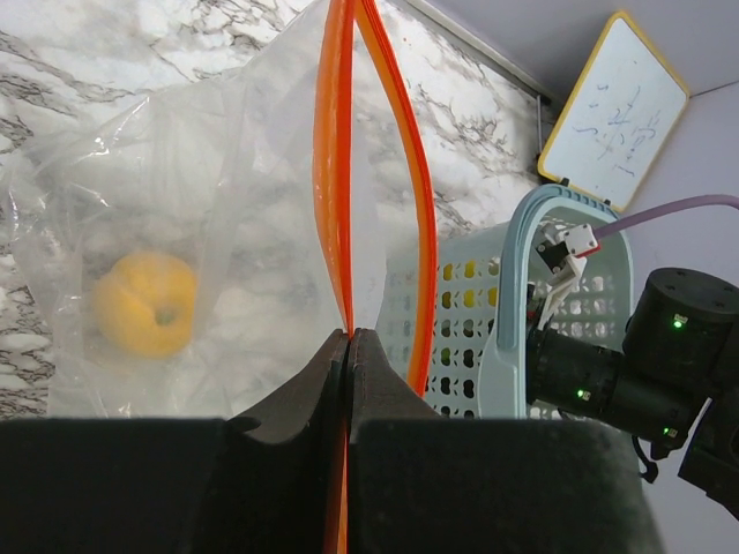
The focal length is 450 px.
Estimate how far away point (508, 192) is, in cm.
60.6
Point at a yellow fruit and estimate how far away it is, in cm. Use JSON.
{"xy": [144, 299], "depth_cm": 29.9}
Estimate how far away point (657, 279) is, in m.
0.29
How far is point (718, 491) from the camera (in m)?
0.28
